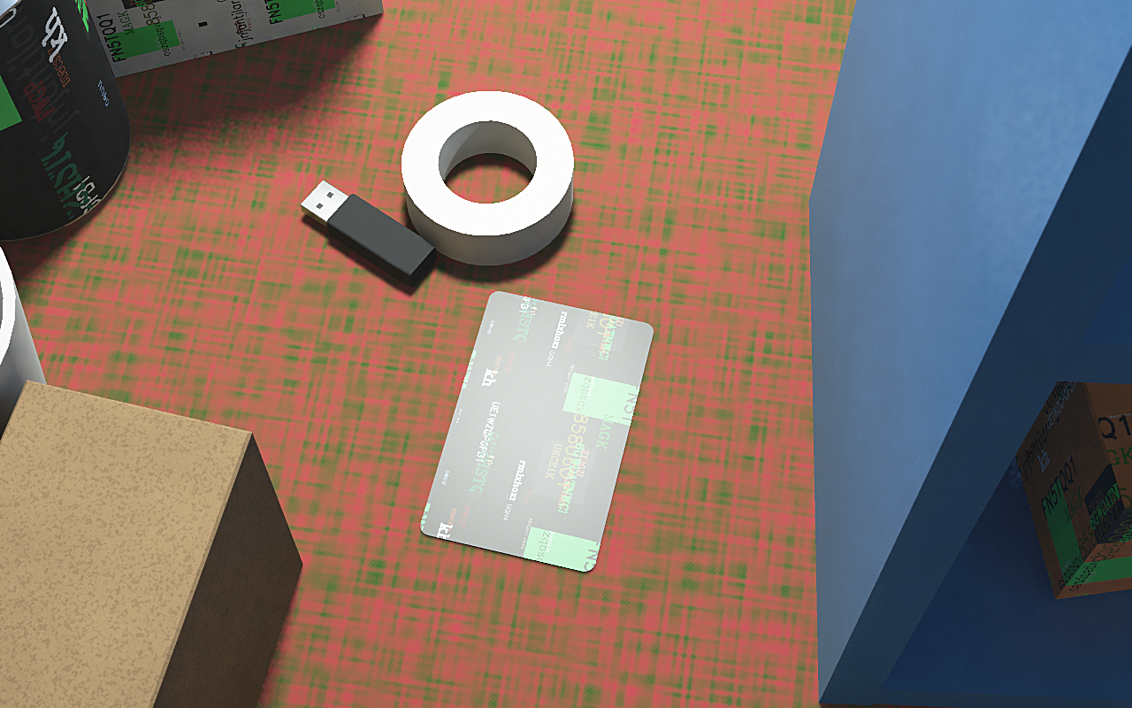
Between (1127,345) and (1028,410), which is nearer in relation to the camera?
(1127,345)

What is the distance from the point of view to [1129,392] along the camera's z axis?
1.485 feet

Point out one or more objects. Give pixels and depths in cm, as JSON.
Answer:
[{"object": "plug", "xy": [370, 233], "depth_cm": 56.0}]

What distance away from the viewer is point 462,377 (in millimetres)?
547

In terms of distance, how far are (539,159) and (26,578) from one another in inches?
8.74

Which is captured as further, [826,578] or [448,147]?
[448,147]

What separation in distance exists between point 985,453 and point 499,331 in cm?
23.8

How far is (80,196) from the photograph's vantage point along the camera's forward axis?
560mm

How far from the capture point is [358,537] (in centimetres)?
52.3

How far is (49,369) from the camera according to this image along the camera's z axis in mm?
548

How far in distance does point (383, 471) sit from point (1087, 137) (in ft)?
1.06

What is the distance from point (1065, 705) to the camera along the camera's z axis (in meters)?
0.49

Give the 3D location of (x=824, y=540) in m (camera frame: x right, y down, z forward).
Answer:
(0.075, 0.054, 0.502)

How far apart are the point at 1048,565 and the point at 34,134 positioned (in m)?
0.33

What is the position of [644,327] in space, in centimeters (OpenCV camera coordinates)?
(2.5, -0.8, 55.4)

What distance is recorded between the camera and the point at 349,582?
0.52 metres

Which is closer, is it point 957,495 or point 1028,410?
point 1028,410

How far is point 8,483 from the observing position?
1.397ft
